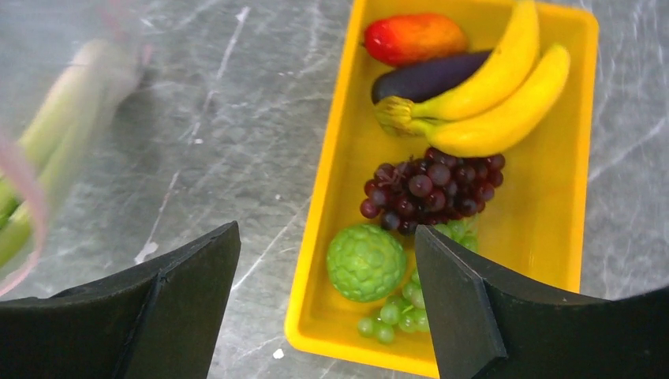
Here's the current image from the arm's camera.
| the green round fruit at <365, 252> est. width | 71 mm |
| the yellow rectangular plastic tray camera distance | 358 mm |
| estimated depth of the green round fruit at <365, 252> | 294 mm |
